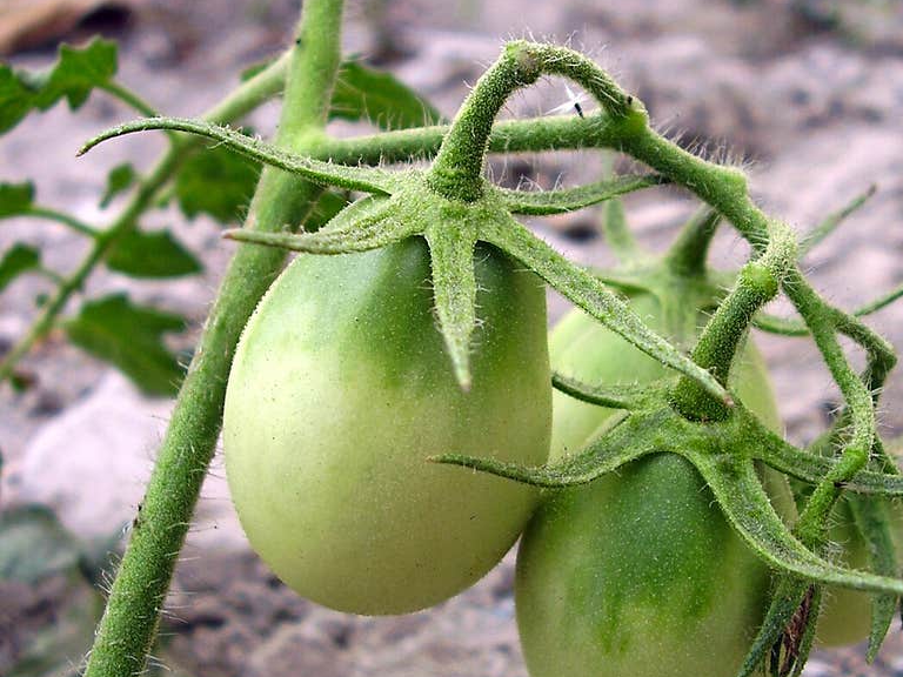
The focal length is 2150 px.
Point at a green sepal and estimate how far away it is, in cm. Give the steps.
Pixel: (258, 153)
Edges: (100, 132), (395, 185)
Size in pixels = √((395 − 100)² + (185 − 132)²) = 300 px
Actual size ≈ 4.1 cm
Distance from the camera = focal length × actual size / size in pixels = 2150 × 4.1 / 300 = 29.4 cm
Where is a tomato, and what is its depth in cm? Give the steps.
Pixel: (385, 426)
Edges: (338, 607), (426, 245)
Size in pixels = √((426 − 338)² + (607 − 245)²) = 373 px
Actual size ≈ 5.2 cm
Distance from the camera = focal length × actual size / size in pixels = 2150 × 5.2 / 373 = 30.0 cm
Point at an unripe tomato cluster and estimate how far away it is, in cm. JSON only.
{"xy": [443, 527], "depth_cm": 30.1}
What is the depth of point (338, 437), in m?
0.294
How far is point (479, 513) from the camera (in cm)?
30.3
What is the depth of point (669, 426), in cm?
30.9
